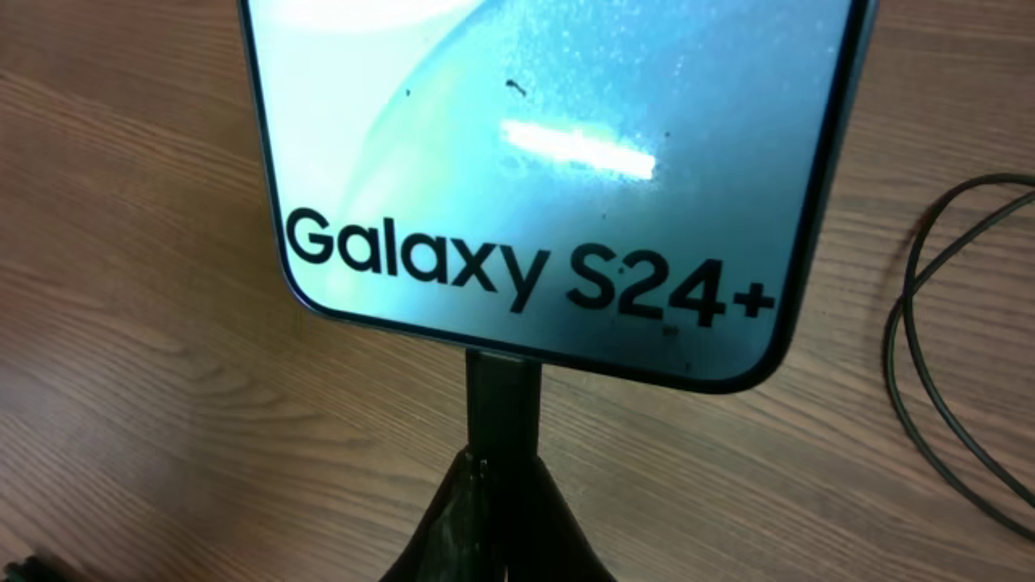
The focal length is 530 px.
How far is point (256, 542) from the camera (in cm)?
38.1
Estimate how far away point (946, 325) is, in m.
0.30
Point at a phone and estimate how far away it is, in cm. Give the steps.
Pixel: (552, 159)
Edge pixels: (270, 196), (825, 196)
Size in the image = 825 - 270 = 555 px
True size ≈ 6.5 cm
Distance = focal length * true size / size in the image = 530 * 6.5 / 555 = 6.2 cm
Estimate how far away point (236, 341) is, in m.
0.41
